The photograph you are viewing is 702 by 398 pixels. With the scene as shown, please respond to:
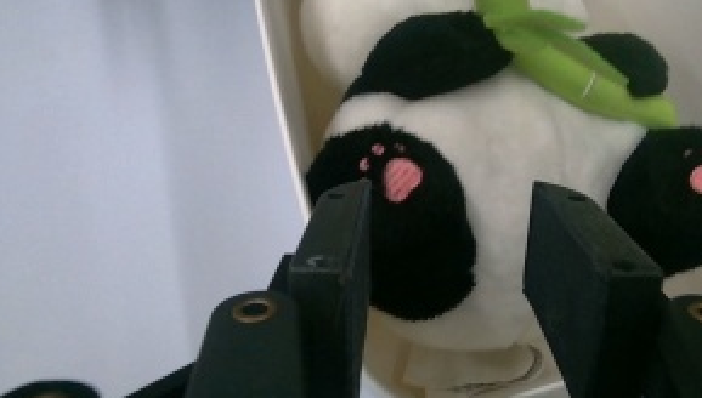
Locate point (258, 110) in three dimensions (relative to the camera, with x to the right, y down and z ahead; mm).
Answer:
(-55, -54, 326)

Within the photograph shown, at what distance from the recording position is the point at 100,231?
30.4 centimetres

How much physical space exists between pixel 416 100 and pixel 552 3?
8.9cm

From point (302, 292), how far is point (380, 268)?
0.103 meters

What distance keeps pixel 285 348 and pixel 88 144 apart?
0.304m

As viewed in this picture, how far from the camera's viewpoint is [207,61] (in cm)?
34.2

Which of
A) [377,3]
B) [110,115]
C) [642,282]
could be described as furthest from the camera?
[110,115]

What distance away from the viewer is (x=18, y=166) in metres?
0.324

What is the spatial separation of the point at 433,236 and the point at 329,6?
12.2 centimetres

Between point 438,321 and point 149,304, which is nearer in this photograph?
point 438,321

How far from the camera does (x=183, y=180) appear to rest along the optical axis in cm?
31.2

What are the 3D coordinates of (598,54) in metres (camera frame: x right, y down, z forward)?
(0.097, -0.057, 0.196)

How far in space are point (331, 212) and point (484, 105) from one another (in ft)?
0.360

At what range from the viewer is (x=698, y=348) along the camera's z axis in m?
0.058

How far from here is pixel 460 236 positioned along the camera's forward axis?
0.573 feet

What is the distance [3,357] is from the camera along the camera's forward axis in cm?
28.3

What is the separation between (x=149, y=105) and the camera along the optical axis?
1.090 ft

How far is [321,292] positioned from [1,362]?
0.913 feet

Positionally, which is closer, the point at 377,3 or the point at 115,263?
the point at 377,3

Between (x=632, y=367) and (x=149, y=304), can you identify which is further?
(x=149, y=304)

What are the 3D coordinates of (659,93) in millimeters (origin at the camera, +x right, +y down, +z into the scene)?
(120, -41, 194)

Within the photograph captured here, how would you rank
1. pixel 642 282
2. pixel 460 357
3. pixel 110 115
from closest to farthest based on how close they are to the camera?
1. pixel 642 282
2. pixel 460 357
3. pixel 110 115

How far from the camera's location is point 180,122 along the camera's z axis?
32.7 centimetres
